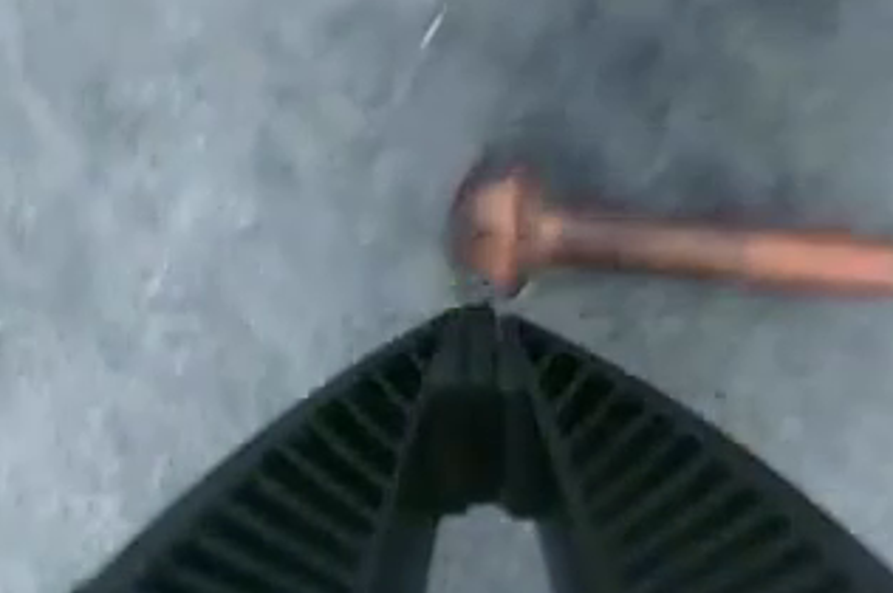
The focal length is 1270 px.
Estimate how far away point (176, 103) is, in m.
0.19
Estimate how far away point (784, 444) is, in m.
0.21
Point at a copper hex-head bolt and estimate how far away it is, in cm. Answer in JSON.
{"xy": [507, 232], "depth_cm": 18.2}
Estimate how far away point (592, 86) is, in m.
0.20
